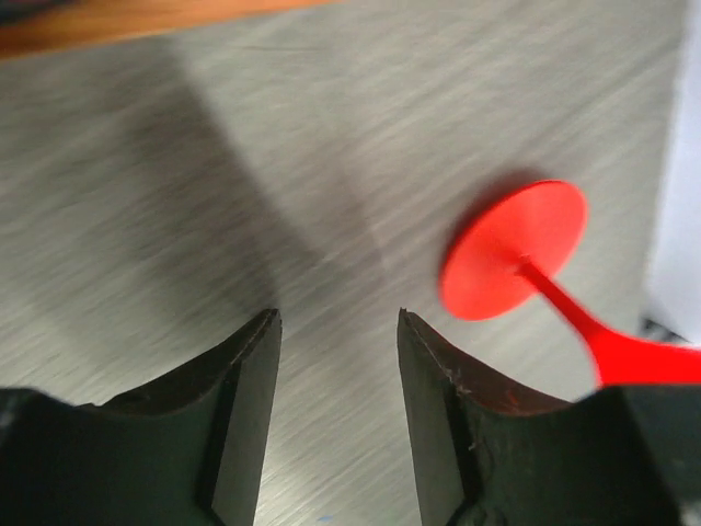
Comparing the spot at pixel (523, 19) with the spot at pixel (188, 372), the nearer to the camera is the spot at pixel (188, 372).
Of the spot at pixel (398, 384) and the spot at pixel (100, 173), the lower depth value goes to the spot at pixel (100, 173).
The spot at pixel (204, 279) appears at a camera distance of 13 centimetres.
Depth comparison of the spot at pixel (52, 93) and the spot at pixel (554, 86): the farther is the spot at pixel (554, 86).
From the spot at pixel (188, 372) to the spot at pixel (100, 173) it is 5 centimetres.
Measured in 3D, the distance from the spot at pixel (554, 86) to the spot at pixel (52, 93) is 16 centimetres.
